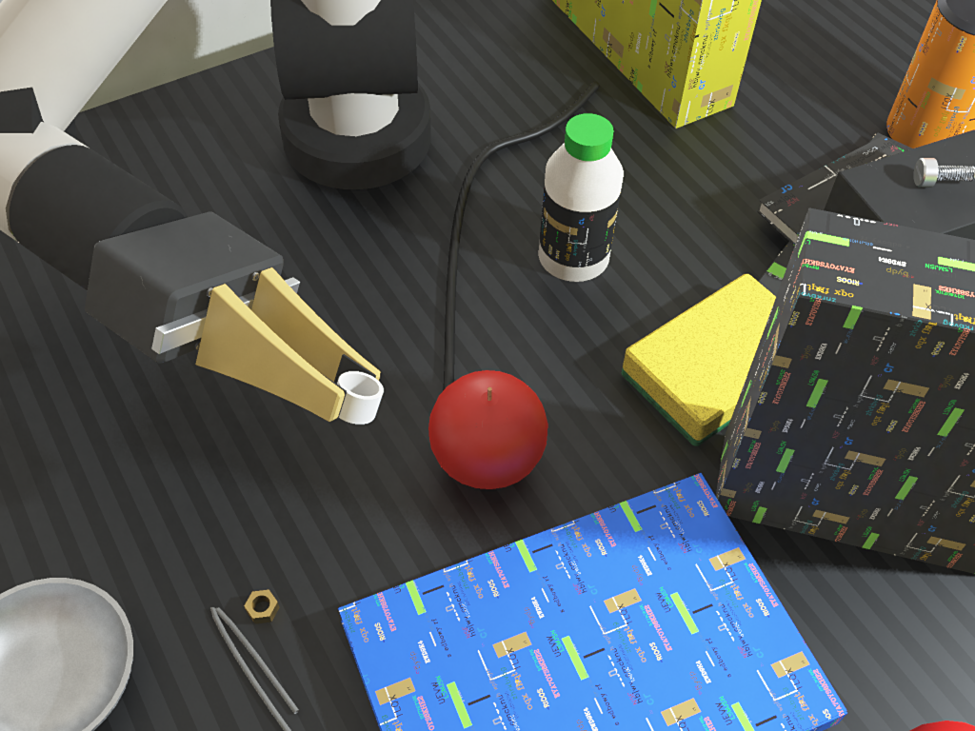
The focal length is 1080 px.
Tell me the distance from the camera to the nut @ (258, 599). Answer: approximately 61.1 centimetres
Is the sponge @ (702, 359) more distant from the camera than 100 centimetres? Reply YES or NO. Answer: NO
Please compare the bolt @ (936, 172) and pixel (598, 722) and say which is nearer to the camera. Answer: pixel (598, 722)
